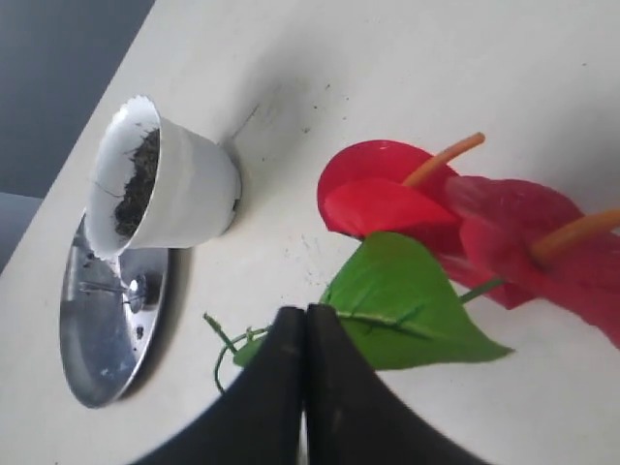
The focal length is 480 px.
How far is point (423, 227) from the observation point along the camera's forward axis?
184mm

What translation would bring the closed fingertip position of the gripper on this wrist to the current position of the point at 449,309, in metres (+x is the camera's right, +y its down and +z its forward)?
(0.040, -0.005, 0.014)

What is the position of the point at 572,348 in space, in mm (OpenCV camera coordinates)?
(110, 56, 201)

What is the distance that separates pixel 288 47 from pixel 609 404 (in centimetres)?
31.3

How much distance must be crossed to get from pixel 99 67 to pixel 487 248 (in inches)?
40.65

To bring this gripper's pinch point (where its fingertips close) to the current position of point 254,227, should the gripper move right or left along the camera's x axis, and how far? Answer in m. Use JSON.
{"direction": "left", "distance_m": 0.042}

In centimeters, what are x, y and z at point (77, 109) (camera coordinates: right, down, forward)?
(-51.7, -23.1, 108.0)

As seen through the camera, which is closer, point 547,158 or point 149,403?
point 547,158

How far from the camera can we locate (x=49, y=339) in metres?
0.67

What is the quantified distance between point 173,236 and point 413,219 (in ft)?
0.75

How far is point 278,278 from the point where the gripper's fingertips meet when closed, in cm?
22.4

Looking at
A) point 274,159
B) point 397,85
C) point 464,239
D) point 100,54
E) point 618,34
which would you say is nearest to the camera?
point 464,239

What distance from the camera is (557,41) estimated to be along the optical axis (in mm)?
226

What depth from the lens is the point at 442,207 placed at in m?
0.18

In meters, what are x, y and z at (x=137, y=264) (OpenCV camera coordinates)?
(-0.180, 0.054, 0.502)

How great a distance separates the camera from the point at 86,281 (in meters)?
0.59

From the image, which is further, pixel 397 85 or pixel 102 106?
pixel 102 106

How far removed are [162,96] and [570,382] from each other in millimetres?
482

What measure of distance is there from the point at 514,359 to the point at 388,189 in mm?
104

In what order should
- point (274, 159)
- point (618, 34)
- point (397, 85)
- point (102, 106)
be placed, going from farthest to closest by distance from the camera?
point (102, 106) > point (274, 159) > point (397, 85) > point (618, 34)

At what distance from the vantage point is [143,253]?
0.49m

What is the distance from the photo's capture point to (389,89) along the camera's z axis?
0.973ft

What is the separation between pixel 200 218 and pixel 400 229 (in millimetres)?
213

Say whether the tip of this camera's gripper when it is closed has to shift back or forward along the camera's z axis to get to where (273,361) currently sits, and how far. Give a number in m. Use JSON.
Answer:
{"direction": "back", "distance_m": 0.032}

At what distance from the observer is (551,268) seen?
16.2 cm

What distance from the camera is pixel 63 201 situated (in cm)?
73.4

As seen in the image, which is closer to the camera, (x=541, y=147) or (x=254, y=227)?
(x=541, y=147)
